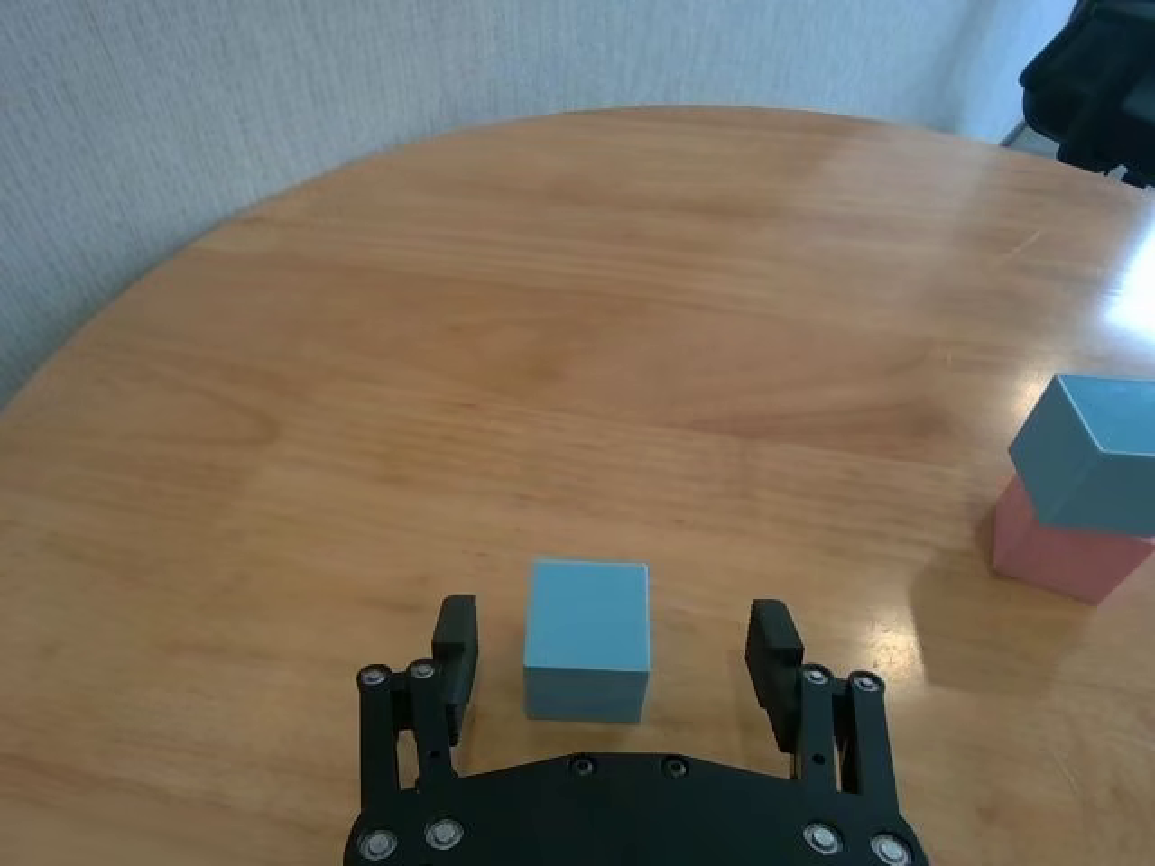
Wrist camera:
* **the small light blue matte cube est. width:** 1 inch
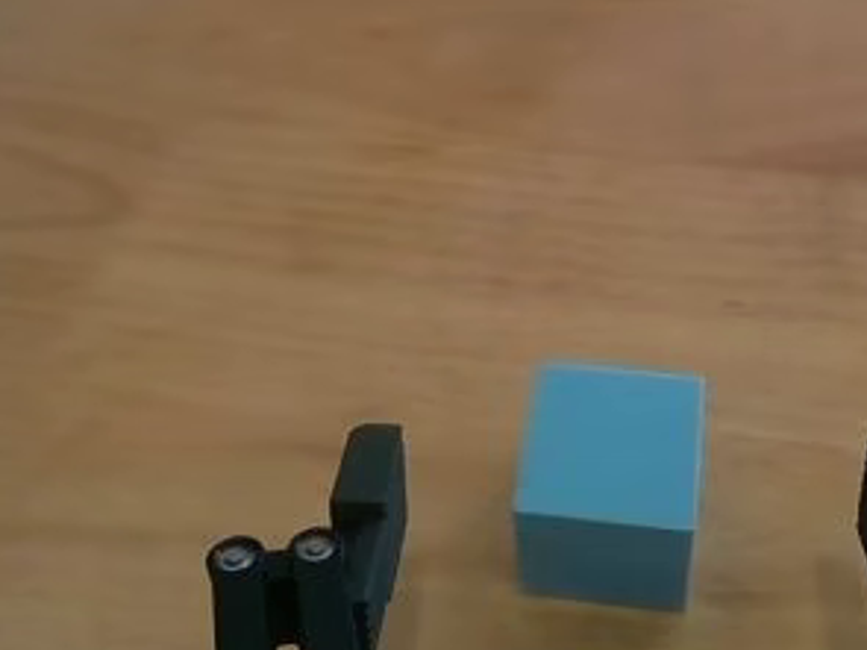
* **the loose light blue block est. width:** 1 inch
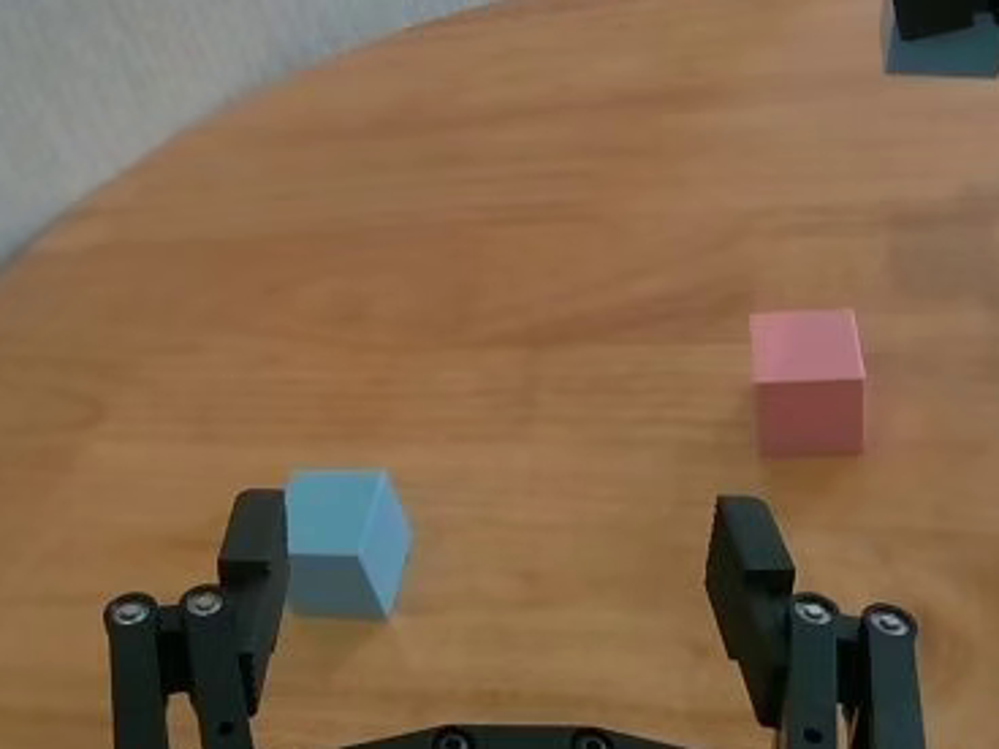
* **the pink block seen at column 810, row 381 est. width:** 1 inch
